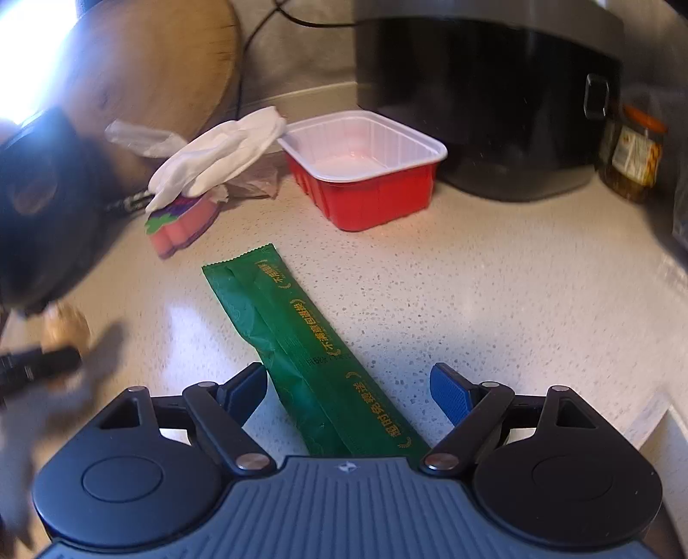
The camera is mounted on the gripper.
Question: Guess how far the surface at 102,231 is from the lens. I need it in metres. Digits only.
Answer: 0.296

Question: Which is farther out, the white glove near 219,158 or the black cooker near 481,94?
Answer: white glove

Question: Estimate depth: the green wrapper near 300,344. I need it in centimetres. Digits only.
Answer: 18.1

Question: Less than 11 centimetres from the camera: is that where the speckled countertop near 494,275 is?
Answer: Nope

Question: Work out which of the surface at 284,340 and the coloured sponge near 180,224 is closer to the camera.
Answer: surface at 284,340

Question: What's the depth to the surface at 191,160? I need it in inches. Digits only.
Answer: 9.9

